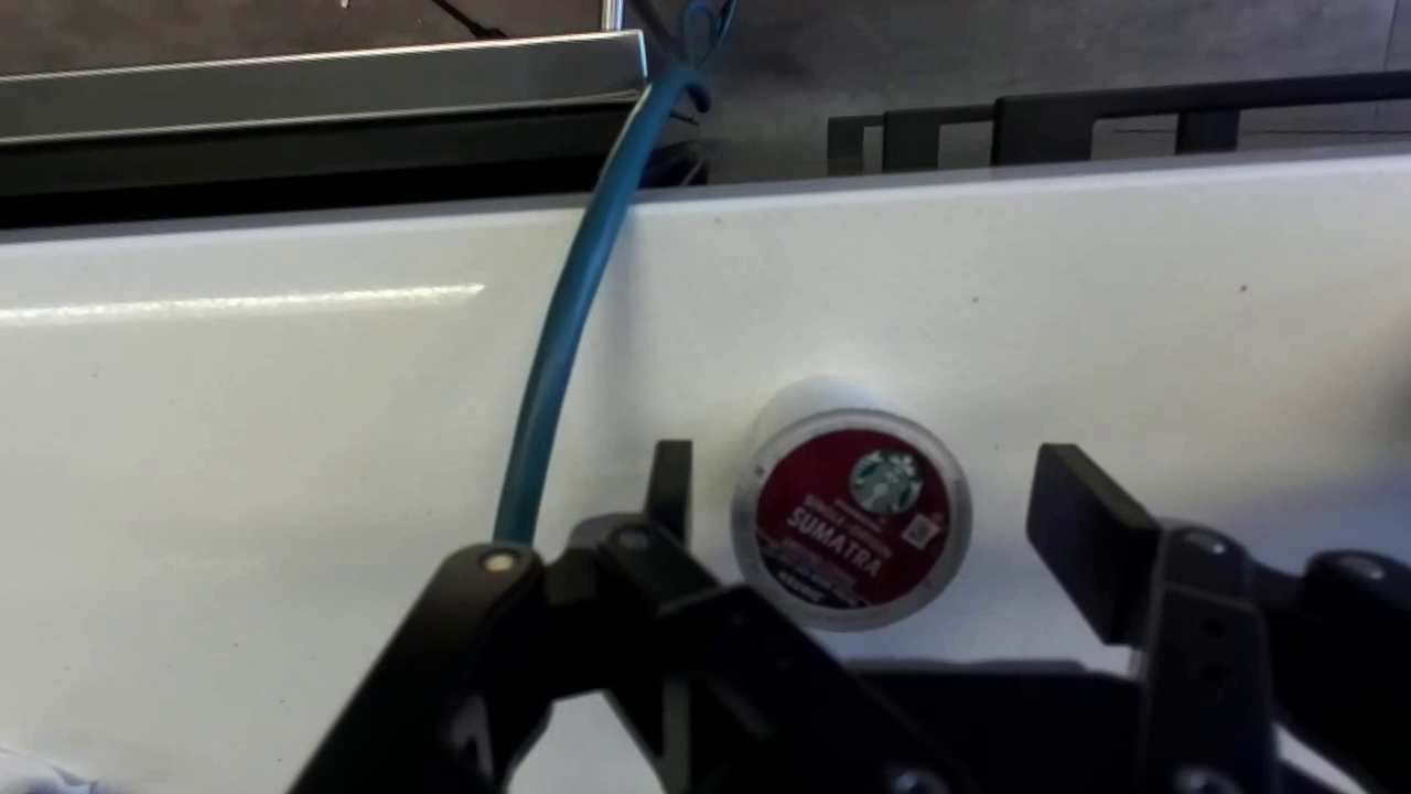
The width across the dark red lid works out to 4.9 cm.
